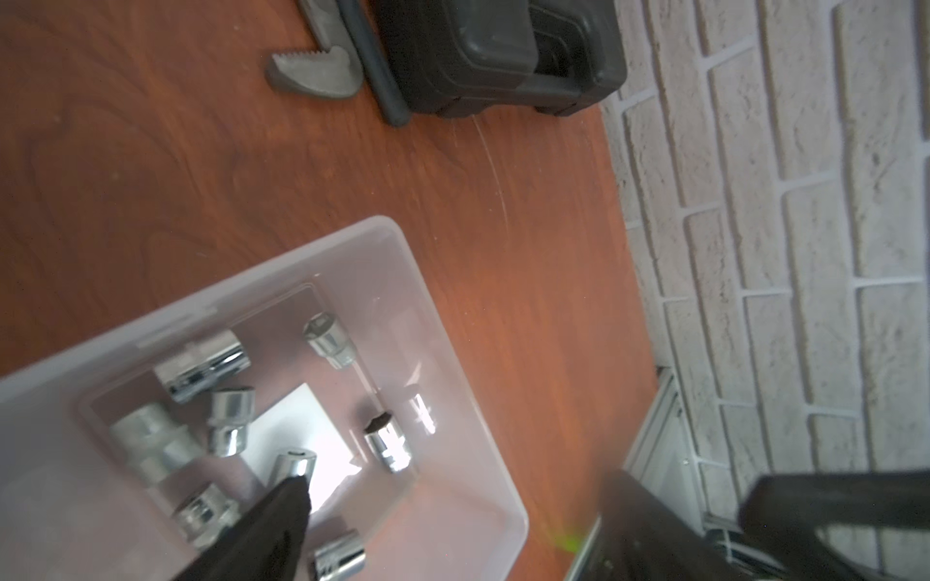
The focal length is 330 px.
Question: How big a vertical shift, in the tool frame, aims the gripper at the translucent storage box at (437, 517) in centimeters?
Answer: Down by 7.9 cm.

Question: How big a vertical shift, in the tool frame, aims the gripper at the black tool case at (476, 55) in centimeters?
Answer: Up by 11.6 cm.

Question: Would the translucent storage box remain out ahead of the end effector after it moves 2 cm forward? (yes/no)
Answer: Yes.

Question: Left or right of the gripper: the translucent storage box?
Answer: Left.

